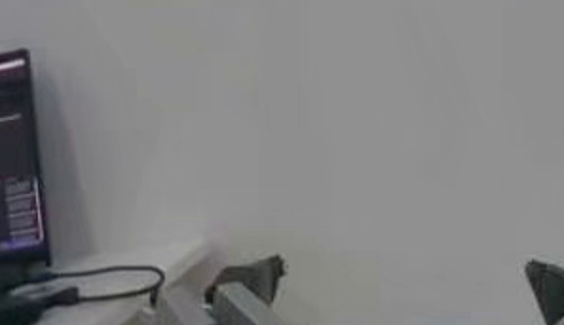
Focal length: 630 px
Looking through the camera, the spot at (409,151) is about 664 millimetres away.
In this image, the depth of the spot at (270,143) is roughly 706 millimetres.
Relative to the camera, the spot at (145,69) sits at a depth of 733 millimetres.
